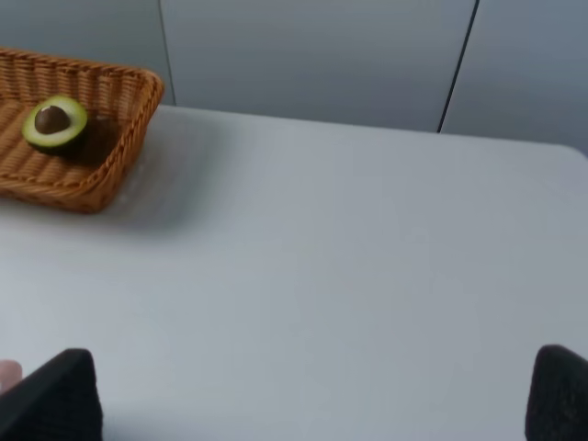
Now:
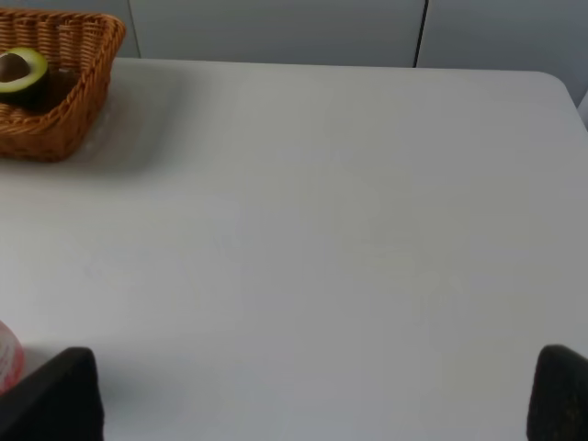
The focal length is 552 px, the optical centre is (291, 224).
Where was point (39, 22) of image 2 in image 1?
[80, 72]
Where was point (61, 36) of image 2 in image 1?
[100, 86]
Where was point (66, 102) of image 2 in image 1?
[105, 166]
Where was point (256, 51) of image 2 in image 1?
[285, 97]
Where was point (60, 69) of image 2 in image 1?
[97, 116]
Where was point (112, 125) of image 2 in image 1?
[145, 178]
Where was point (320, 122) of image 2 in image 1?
[344, 187]
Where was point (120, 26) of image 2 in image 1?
[159, 83]
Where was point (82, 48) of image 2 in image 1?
[120, 99]
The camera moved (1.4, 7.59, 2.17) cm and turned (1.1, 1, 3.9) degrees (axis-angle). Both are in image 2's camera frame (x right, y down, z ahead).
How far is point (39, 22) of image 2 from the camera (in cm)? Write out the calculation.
In image 1: (80, 72)
Lens distortion: small
With the camera's turn undone = (80, 72) rotated by (-1.1, -1, -3.9) degrees = (60, 97)
Shift in y = 97 - 22 = 75 px
Pixels from centre = 97 - 224 = -127 px
Depth = (focal length * move down - pixels from centre * move ahead) / shift = (552 * 7.59 - (-127) * 2.17) / 75 = (4189.68 - (-275.59)) / 75 = 4465.27 / 75 = 59.5 cm
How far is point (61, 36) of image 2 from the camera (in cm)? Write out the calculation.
In image 1: (100, 86)
Lens distortion: small
With the camera's turn undone = (100, 86) rotated by (-1.1, -1, -3.9) degrees = (81, 110)
Shift in y = 110 - 36 = 74 px
Pixels from centre = 110 - 224 = -114 px
Depth = (focal length * move down - pixels from centre * move ahead) / shift = (552 * 7.59 - (-114) * 2.17) / 74 = (4189.68 - (-247.38)) / 74 = 4437.06 / 74 = 60.0 cm
